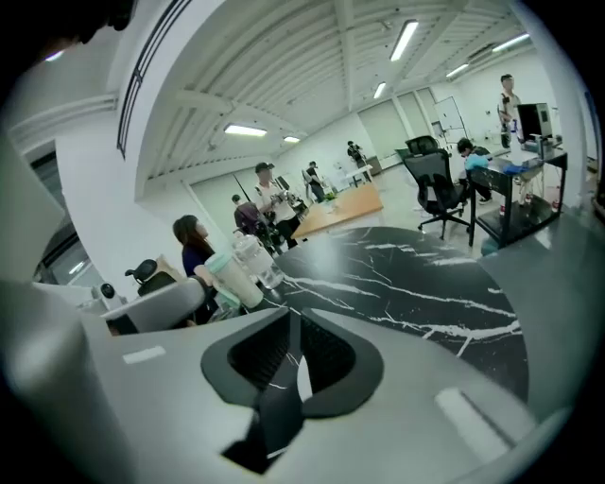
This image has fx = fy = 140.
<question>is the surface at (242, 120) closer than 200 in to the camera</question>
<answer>Yep</answer>
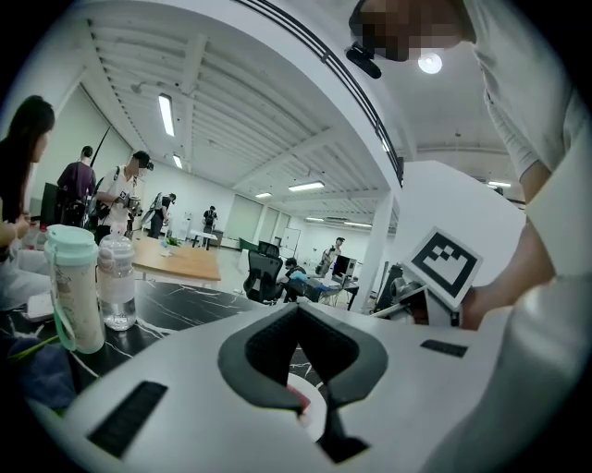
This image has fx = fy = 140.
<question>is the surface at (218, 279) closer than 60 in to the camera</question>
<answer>Yep</answer>
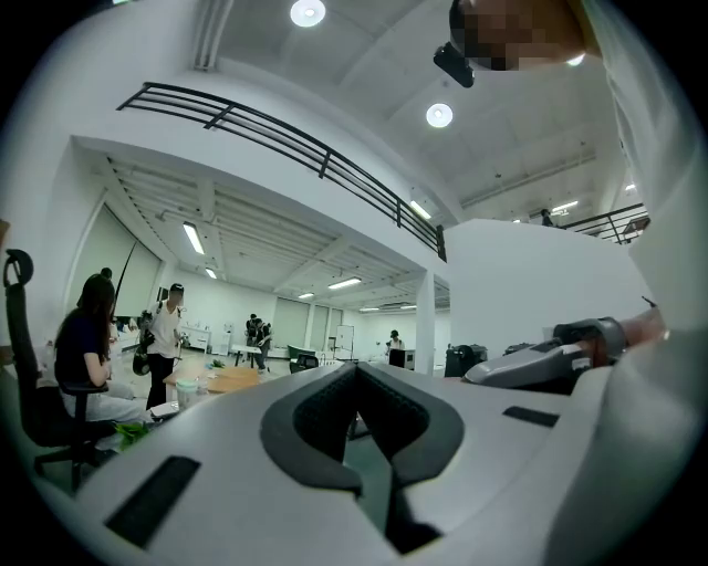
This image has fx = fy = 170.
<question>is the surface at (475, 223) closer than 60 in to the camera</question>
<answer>Nope</answer>
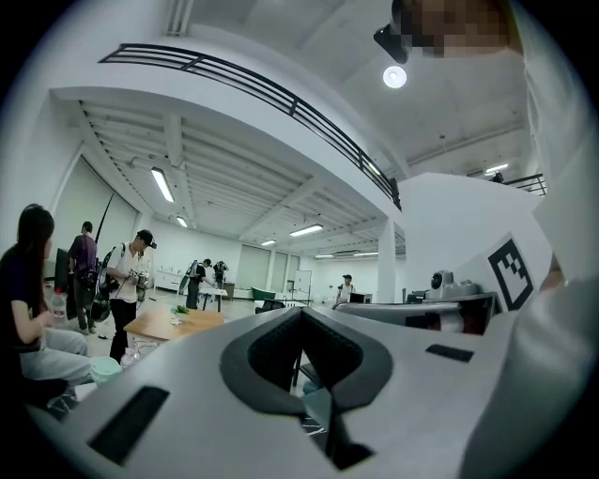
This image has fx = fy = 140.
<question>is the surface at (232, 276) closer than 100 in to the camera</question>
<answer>Nope</answer>
